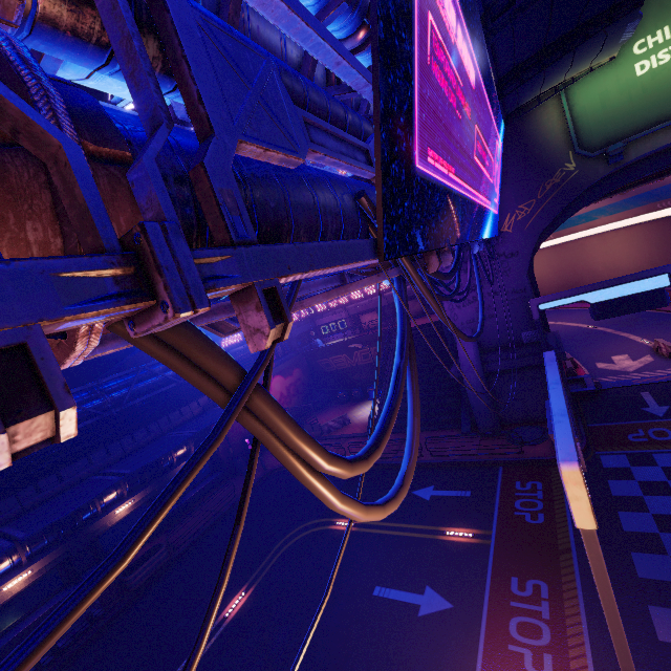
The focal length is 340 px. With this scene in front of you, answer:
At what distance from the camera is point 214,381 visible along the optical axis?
2473mm

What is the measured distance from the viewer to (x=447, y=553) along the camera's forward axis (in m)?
13.0

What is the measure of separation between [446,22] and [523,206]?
15.4m

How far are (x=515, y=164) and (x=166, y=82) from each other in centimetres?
1902

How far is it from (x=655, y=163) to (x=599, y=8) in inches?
424

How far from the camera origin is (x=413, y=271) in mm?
4648

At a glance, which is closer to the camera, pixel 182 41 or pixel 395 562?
pixel 182 41

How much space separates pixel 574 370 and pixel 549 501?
12.5m

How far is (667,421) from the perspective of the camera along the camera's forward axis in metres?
15.9

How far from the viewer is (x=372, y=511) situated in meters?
3.76

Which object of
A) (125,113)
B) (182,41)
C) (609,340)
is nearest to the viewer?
(182,41)

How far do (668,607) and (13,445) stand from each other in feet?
47.5

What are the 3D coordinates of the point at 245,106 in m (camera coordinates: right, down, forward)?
(-0.54, -1.39, 2.03)

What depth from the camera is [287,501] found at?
67.4 feet

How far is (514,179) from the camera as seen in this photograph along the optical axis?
56.2 ft

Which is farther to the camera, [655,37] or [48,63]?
[655,37]

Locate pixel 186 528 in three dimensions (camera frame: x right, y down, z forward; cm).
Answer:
(-942, 1220, 2116)

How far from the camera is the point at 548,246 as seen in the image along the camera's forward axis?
142ft

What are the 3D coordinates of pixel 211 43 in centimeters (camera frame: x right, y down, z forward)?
(-70, -165, 190)

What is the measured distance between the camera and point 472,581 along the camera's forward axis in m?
11.6

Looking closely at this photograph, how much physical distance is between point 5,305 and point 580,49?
1702 cm

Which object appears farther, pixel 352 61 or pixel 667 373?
pixel 667 373

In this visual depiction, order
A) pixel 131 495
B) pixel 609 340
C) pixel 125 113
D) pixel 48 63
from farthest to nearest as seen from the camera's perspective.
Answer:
pixel 609 340 → pixel 131 495 → pixel 48 63 → pixel 125 113
